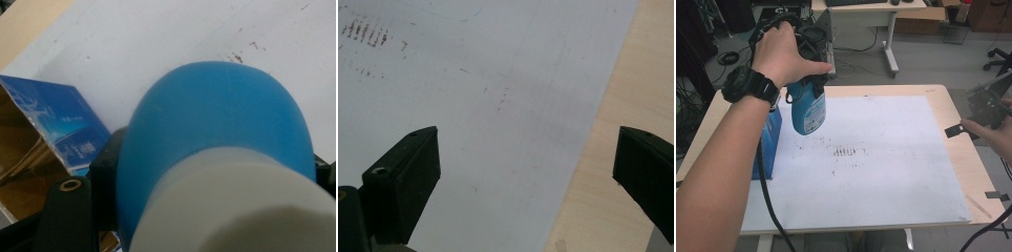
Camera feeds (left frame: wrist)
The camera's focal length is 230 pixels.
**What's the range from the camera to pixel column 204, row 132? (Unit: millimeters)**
80 mm

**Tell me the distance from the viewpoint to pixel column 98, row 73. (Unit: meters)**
0.417 m

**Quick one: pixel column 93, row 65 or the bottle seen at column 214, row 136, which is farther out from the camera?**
Pixel column 93, row 65

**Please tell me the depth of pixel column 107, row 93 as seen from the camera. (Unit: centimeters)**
41.8 cm

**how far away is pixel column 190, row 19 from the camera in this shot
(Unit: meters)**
0.388 m

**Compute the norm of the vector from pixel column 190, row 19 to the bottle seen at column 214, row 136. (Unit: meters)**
0.362 m

